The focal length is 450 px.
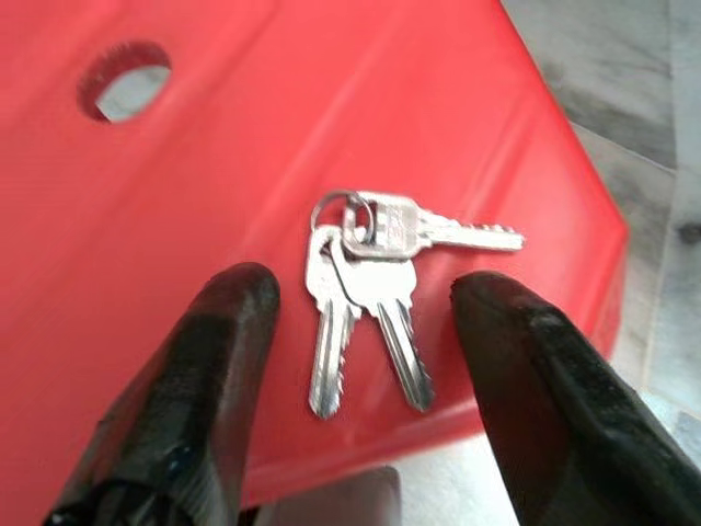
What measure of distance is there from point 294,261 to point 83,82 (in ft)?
0.33

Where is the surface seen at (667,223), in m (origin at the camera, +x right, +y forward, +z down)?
(0.450, 0.616, -0.041)

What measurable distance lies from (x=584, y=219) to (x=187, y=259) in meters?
0.11

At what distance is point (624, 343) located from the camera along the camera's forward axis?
1.823ft

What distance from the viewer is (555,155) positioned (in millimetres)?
123

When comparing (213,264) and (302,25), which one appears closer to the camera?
(213,264)

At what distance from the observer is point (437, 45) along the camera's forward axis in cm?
13.8

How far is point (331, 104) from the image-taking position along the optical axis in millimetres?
134

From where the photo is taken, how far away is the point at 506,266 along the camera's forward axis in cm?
11.5

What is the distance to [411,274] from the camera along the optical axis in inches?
4.19

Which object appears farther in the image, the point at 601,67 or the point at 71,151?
the point at 601,67

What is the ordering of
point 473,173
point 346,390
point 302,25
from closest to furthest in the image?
1. point 346,390
2. point 473,173
3. point 302,25

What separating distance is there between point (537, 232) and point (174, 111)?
112mm

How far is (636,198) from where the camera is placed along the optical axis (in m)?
0.63

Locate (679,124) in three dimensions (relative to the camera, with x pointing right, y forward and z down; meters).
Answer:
(0.510, 0.675, -0.195)

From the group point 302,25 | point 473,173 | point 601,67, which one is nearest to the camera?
point 473,173

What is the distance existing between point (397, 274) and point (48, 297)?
0.297 ft

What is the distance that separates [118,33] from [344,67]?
81 millimetres

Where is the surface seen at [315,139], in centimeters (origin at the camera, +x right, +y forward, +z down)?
(-0.9, 13.0, -3.3)

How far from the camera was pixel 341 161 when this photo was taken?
4.98 inches

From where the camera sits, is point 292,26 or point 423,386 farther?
point 292,26

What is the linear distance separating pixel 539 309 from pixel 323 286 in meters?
0.05

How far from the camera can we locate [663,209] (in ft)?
2.05
